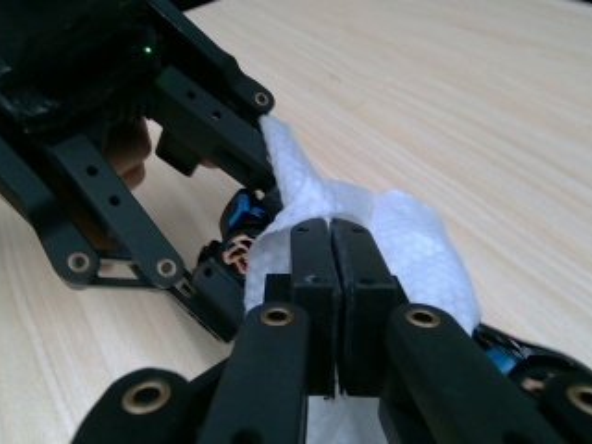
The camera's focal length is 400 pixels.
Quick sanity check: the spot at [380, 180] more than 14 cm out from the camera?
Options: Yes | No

Yes

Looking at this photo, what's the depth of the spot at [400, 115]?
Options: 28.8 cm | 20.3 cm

28.8 cm

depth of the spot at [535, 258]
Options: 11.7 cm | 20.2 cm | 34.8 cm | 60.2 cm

20.2 cm

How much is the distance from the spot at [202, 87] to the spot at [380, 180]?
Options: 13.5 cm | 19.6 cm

13.5 cm

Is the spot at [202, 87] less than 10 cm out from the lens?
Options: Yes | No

No

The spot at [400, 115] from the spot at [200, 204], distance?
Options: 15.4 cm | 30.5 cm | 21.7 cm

15.4 cm

